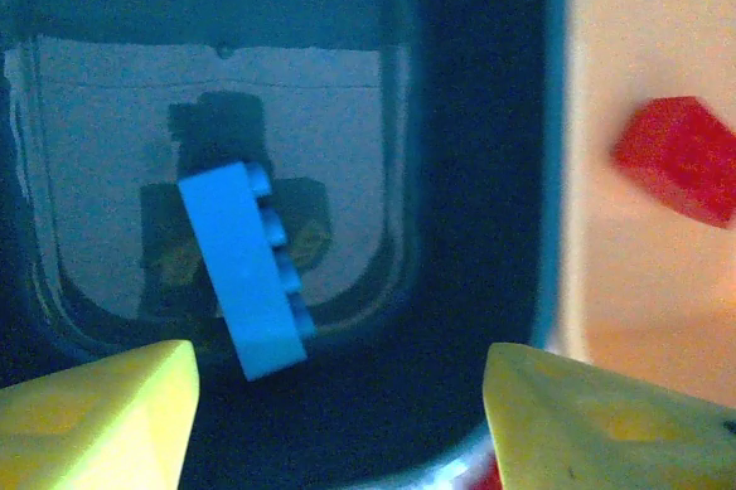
Q: In top-left-origin pixel coordinates, is the y of the long blue lego near <241, 237> minus the y of the red lego near <676, 149> negative or positive?
A: positive
Q: A robot computes the horizontal offset from the long blue lego near <241, 237> to the red lego near <676, 149> in image pixels, with x increasing rightward. Is that offset negative or positive?
A: positive
Q: Which way, left or right, would the red lego near <676, 149> travel in the picture if someone kicked it straight at the long blue lego near <241, 237>?
A: left
